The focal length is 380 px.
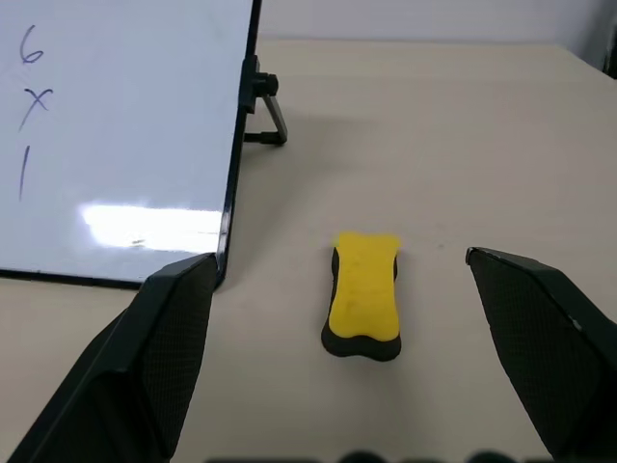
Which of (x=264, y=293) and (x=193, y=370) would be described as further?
(x=264, y=293)

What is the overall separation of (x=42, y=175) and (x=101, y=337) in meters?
0.214

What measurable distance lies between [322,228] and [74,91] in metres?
0.181

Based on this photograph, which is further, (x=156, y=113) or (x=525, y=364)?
(x=156, y=113)

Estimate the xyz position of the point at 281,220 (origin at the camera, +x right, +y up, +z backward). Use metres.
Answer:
(-0.015, 0.008, -0.261)

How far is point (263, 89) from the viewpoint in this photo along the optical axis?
23.2 centimetres

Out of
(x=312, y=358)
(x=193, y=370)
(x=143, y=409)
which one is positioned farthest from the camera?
(x=312, y=358)

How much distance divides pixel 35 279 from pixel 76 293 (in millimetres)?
30

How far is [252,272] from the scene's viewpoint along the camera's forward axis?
0.225 m

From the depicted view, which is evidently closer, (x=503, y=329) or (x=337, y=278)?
(x=503, y=329)

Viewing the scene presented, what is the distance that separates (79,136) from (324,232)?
0.164 meters

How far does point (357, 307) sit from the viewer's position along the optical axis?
0.187 metres

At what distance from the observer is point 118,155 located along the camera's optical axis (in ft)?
0.748

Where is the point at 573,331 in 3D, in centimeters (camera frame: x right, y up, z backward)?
(4.6, -1.7, -6.4)

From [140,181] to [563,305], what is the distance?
21.6 cm

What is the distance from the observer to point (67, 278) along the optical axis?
215mm

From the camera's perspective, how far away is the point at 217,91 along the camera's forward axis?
23.1cm

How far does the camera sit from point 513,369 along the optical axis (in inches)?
3.23

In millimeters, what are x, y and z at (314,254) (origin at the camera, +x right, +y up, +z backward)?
(7, -14, -237)

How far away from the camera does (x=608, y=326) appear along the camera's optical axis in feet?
0.210

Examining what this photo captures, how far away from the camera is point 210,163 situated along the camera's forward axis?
22.3 centimetres

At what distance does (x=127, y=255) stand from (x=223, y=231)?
0.185 ft

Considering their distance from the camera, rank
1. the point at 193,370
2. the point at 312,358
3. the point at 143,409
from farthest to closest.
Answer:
the point at 312,358 → the point at 193,370 → the point at 143,409
